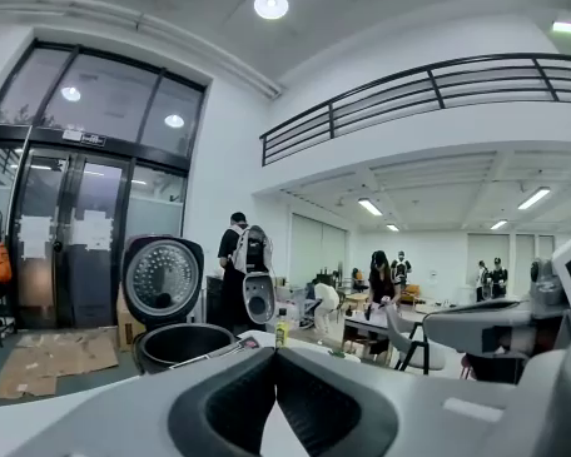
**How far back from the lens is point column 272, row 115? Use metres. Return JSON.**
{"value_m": 3.98}

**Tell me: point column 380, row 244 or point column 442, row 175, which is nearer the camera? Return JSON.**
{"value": "point column 442, row 175"}

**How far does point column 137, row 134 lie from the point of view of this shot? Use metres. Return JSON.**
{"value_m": 2.40}

